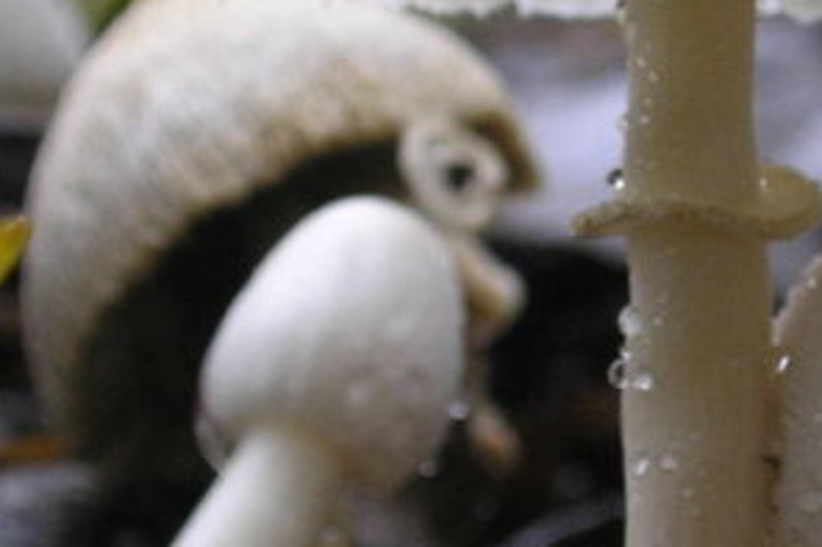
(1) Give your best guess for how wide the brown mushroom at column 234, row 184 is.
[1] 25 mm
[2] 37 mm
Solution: [2]
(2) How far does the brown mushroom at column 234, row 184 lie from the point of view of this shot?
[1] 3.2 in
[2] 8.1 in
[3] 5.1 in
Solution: [2]
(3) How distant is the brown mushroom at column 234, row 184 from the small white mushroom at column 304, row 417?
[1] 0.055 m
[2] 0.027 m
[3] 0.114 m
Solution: [2]
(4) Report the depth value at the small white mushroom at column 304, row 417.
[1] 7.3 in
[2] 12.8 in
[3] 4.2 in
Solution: [1]
